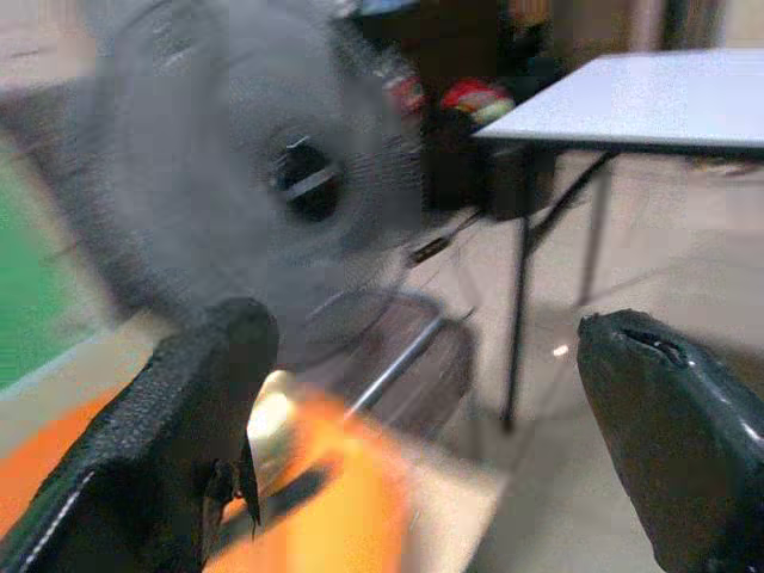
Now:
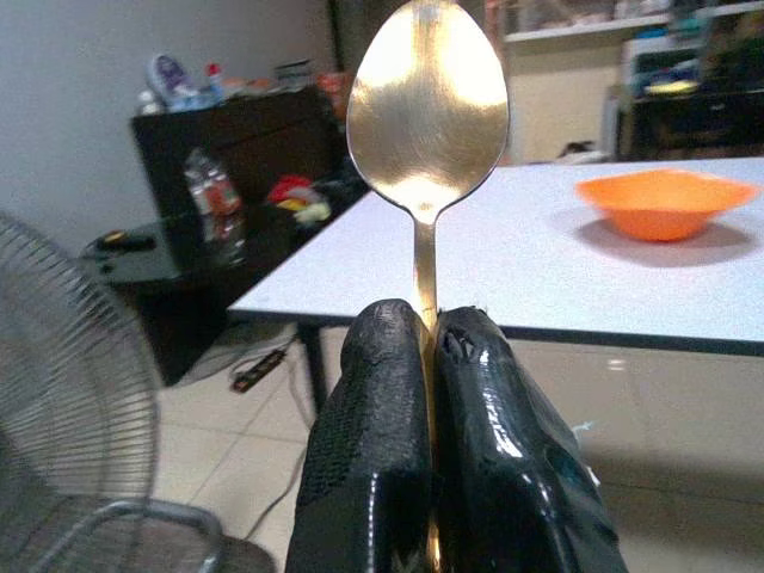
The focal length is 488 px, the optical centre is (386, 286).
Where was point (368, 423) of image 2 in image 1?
on the gripper
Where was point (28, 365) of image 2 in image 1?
[364, 147]
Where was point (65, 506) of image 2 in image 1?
[368, 247]
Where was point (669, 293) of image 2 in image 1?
out of view
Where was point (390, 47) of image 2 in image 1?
out of view
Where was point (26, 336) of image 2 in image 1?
[364, 128]
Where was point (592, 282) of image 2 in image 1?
out of view
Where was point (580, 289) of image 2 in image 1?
out of view
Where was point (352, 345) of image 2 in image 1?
on the gripper
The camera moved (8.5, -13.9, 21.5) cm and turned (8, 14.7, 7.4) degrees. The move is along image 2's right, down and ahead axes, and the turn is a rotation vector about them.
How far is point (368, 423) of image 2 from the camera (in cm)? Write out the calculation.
In image 1: it moves with the camera, so can't triangulate
Estimated depth ≈ 6.1 cm
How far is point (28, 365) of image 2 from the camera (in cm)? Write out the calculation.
In image 1: (364, 147)
Lens distortion: small
With the camera's turn undone = (364, 147) rotated by (-8, -14.7, -7.4) degrees = (223, 226)
Shift in x = 223 - 28 = 195 px
Pixels from centre = 223 - 386 = -163 px
Depth = (focal length × move right - pixels from centre × move ahead) / shift = (488 × 8.5 - (-163) × 21.5) / 195 = (4148 - (-3504.5)) / 195 = 7652.5 / 195 = 39.2 cm
